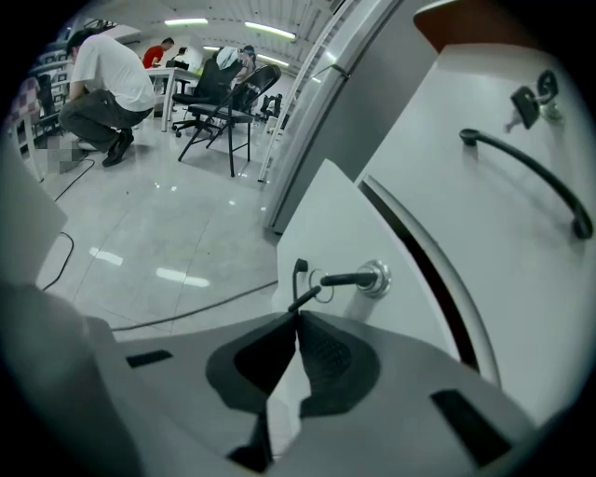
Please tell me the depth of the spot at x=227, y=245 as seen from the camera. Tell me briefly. The camera sees the spot at x=227, y=245 at a depth of 21.5in.
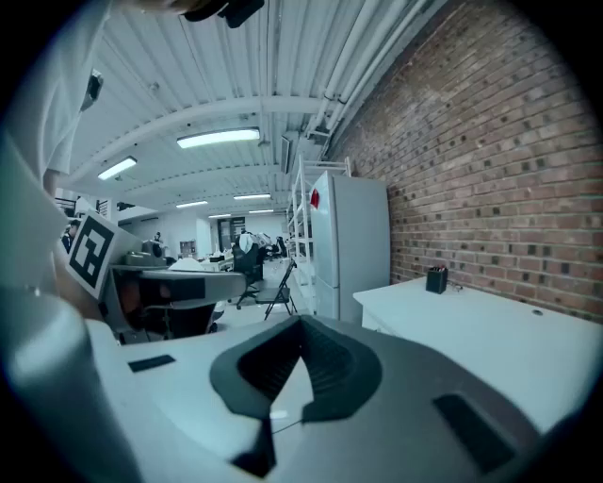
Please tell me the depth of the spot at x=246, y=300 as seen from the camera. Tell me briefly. The camera sees the spot at x=246, y=300 at a depth of 91.3in.
